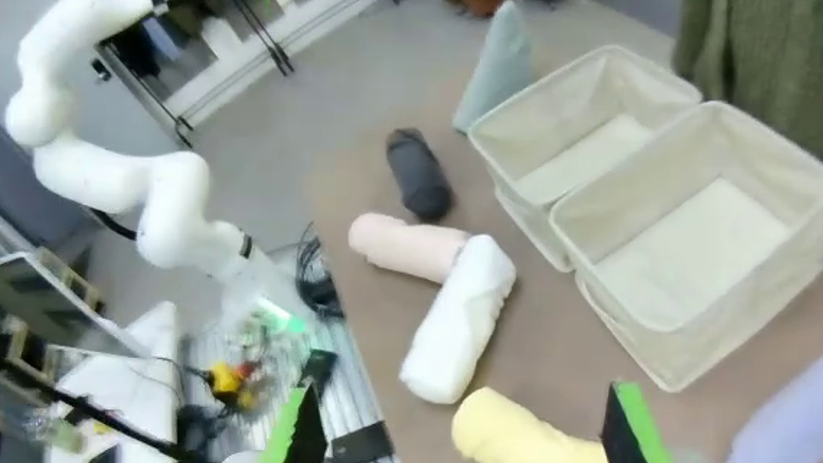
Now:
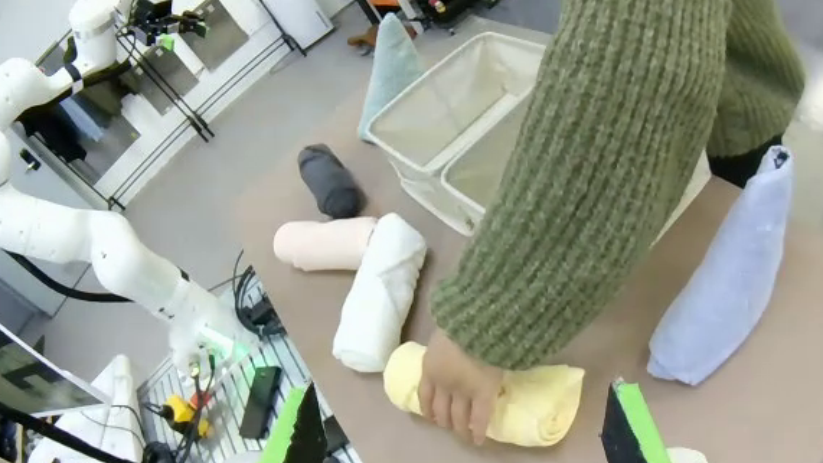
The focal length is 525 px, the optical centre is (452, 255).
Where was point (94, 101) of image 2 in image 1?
[174, 20]
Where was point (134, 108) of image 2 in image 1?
[215, 32]
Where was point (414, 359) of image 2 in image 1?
[488, 412]
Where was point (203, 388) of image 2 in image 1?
[252, 358]
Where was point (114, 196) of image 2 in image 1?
[183, 116]
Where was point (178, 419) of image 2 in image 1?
[221, 388]
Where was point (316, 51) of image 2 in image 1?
[409, 1]
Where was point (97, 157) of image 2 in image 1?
[170, 75]
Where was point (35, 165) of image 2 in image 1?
[106, 76]
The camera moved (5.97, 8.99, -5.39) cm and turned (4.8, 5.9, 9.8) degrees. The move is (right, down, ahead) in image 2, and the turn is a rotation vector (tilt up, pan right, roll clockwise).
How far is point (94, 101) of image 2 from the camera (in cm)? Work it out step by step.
Same point in image 1: (174, 20)
Lens distortion: too large to triangulate
Depth by eye ≈ 336.7 cm
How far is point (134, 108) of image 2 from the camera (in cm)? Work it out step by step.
Same point in image 1: (215, 32)
Lens distortion: too large to triangulate
Depth by eye ≈ 361.9 cm
